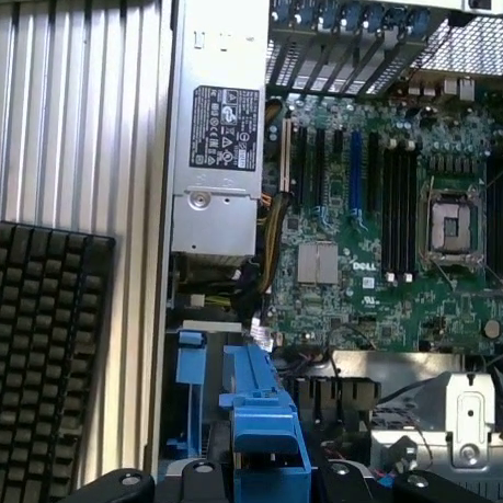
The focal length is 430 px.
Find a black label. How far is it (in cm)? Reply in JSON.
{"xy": [226, 112], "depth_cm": 33.0}
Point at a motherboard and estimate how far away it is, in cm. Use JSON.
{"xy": [401, 260], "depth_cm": 48.2}
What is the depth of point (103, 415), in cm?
46.5
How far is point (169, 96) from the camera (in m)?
0.328
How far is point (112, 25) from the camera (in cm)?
50.0
